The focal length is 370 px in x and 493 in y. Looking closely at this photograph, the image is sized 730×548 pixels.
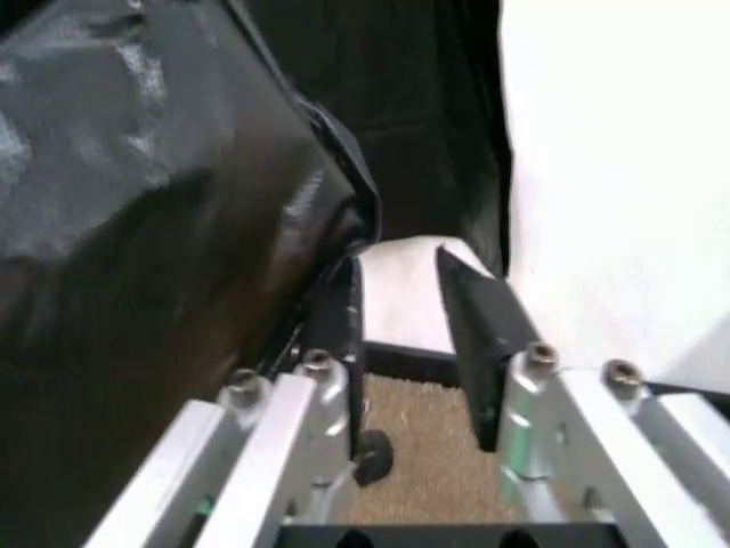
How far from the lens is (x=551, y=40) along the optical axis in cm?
34.1

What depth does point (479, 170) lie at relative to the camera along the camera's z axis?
36.5 centimetres

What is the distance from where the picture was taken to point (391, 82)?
385 millimetres

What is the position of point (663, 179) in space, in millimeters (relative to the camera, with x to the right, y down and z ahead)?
(304, -74, 369)

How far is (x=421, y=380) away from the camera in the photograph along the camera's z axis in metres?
0.611

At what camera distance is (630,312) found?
449 mm

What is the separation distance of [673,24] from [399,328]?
0.401 m

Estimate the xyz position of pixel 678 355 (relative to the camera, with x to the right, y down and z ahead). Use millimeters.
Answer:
(396, 73, 459)

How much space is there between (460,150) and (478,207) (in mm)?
49

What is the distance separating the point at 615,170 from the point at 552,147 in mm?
65

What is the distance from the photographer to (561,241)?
43.2 centimetres

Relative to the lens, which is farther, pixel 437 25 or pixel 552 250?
pixel 552 250

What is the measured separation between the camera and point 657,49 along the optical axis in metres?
0.322

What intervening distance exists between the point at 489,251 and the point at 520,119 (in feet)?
0.352

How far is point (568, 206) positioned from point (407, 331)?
0.260 m

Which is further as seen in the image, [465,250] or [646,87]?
[465,250]

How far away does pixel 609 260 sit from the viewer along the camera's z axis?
1.397 ft

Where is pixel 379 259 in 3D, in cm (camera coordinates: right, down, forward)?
(2.5, -1.9, 52.4)

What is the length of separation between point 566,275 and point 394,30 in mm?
297

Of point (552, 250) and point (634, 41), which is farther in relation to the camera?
point (552, 250)

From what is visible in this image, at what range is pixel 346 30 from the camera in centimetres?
36.2
